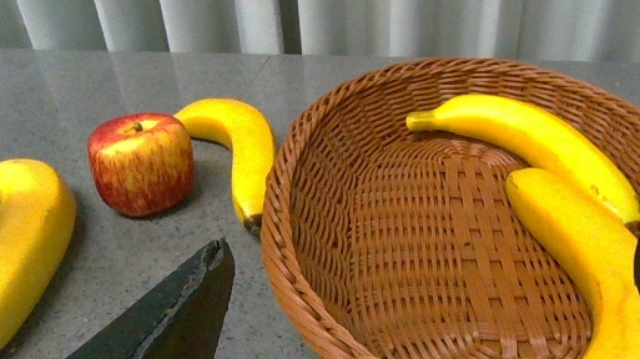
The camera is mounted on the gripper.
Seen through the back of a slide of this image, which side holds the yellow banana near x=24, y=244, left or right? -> right
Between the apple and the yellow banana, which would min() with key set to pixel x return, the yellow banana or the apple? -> the yellow banana
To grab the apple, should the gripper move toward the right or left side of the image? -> left
